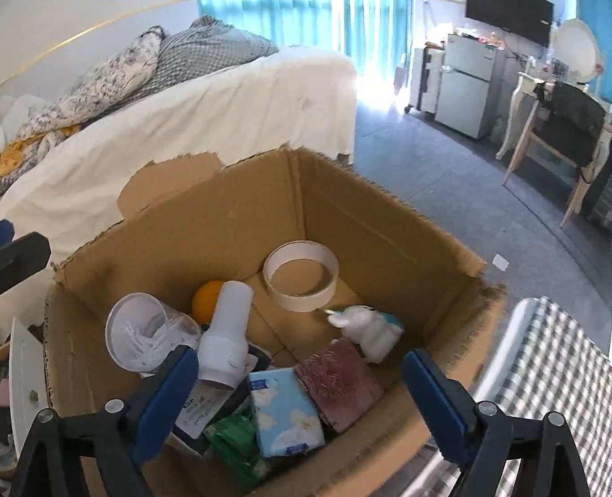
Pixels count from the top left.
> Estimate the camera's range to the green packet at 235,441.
Approximately 17.5 cm.
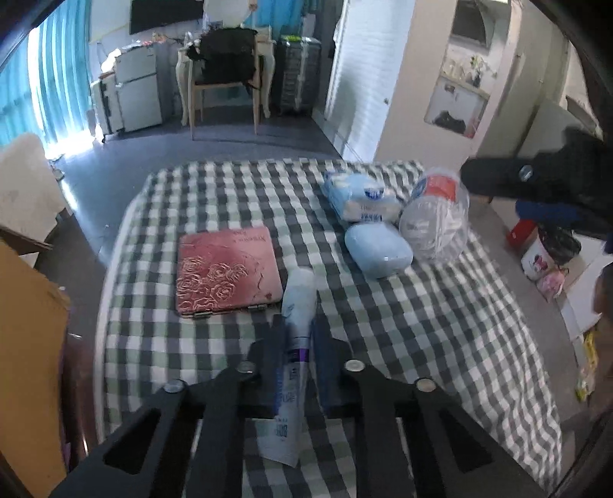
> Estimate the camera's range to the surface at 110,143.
Approximately 141.7 cm.
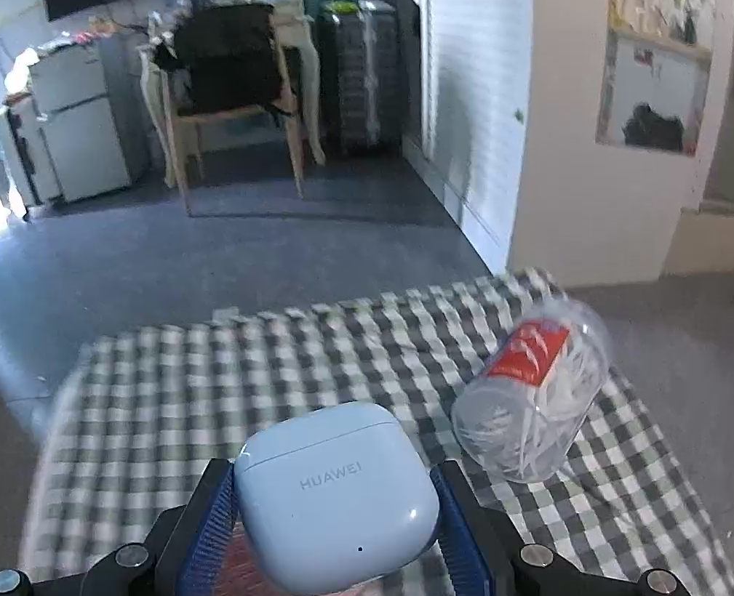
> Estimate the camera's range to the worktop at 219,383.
Approximately 26.0 cm.
